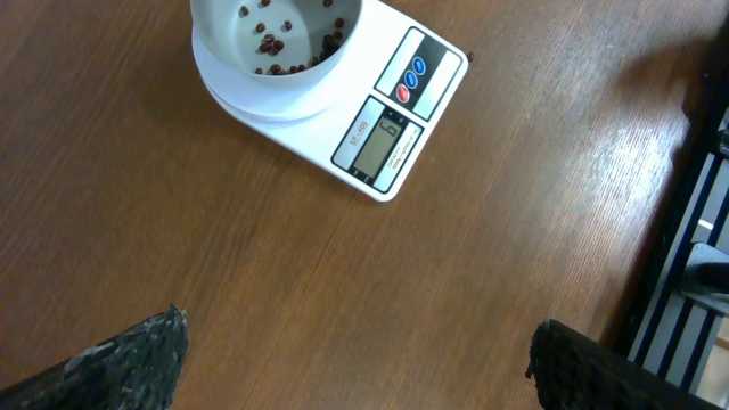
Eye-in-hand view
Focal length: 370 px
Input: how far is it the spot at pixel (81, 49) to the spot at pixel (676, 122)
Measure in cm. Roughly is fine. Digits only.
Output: 56
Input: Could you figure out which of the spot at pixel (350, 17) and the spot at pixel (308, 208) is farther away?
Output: spot at pixel (308, 208)
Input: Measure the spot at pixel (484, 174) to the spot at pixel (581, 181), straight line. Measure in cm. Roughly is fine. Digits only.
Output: 9
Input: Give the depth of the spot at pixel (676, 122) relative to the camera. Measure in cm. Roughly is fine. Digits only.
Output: 34
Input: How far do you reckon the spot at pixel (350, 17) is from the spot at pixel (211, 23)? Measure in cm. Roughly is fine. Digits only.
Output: 10
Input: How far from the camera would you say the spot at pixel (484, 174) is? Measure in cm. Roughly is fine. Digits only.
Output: 33
